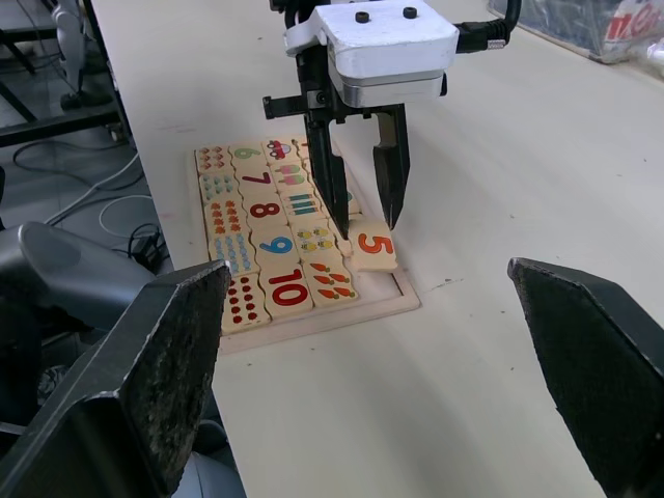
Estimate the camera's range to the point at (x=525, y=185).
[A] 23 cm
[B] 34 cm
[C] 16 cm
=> B
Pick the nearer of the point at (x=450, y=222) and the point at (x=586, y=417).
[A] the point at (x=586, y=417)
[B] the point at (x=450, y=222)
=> A
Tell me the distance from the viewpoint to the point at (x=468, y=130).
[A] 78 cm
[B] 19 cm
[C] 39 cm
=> C
